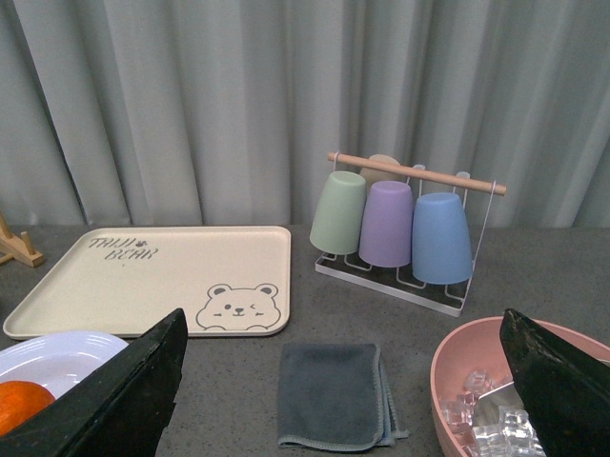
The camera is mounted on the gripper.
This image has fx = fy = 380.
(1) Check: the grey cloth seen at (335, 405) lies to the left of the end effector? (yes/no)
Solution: No
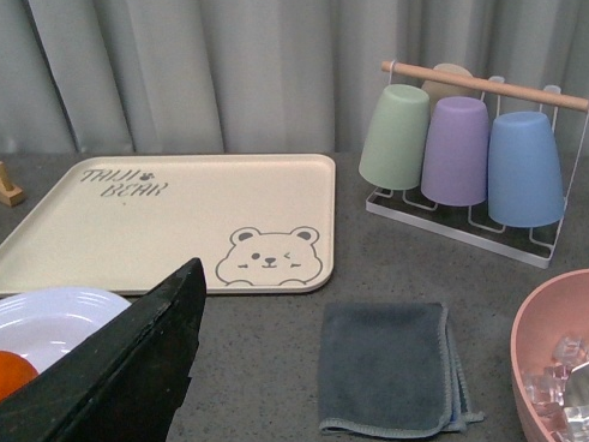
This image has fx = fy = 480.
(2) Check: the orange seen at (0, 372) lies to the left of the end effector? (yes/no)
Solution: Yes
